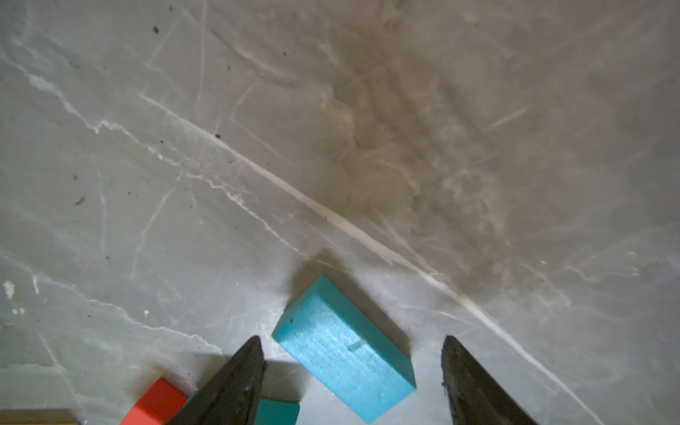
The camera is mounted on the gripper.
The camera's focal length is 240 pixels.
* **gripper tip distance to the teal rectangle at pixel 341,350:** 0.3 in
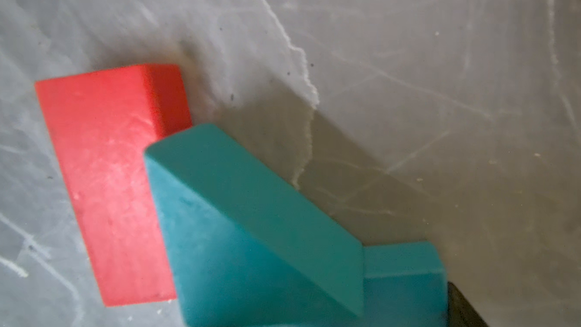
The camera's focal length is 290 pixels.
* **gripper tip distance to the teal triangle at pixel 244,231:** 1.9 in
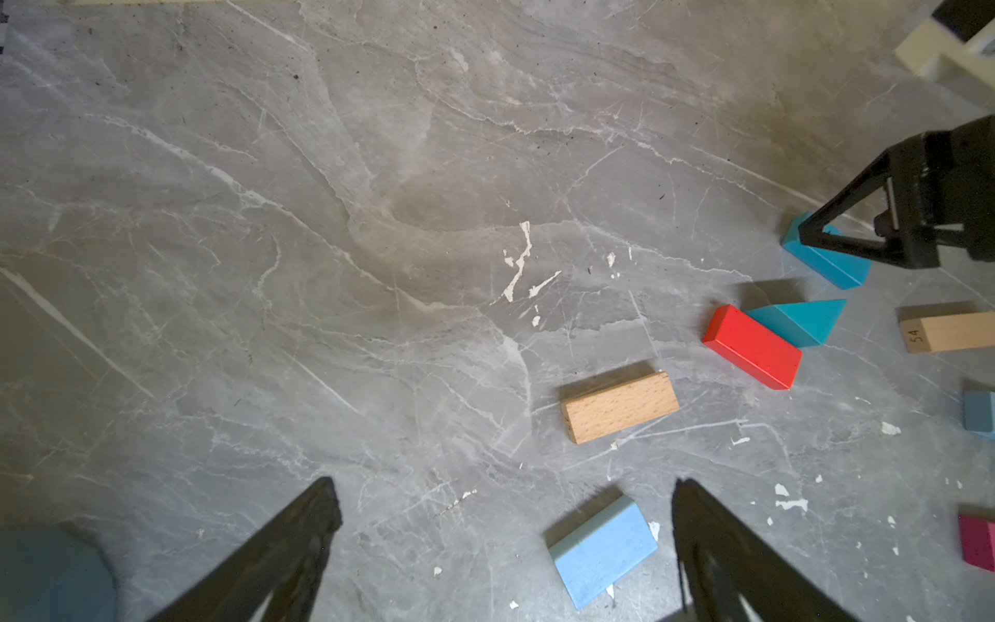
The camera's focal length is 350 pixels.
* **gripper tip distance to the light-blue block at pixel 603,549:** 6.0 in
